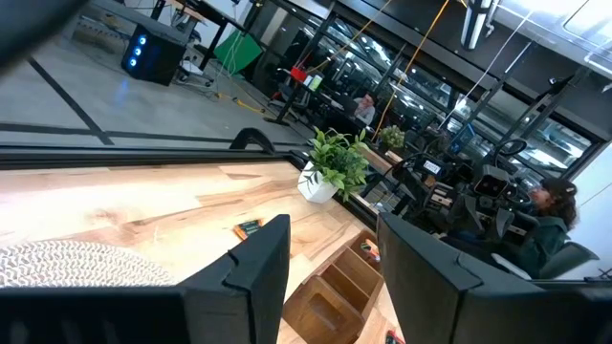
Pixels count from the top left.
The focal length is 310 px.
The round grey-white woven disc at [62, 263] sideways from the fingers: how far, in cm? left by 20.1 cm
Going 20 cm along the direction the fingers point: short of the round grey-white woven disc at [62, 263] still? nope
